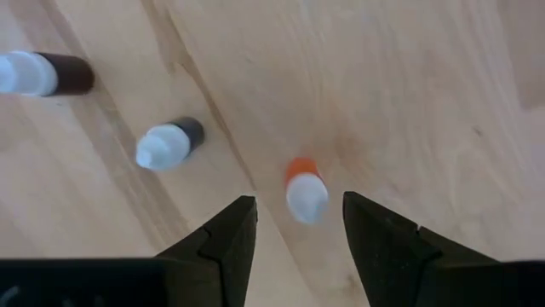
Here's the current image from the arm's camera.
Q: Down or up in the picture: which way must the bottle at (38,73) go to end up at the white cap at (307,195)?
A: Down
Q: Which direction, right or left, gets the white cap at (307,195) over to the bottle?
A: Left
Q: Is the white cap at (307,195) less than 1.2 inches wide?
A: Yep
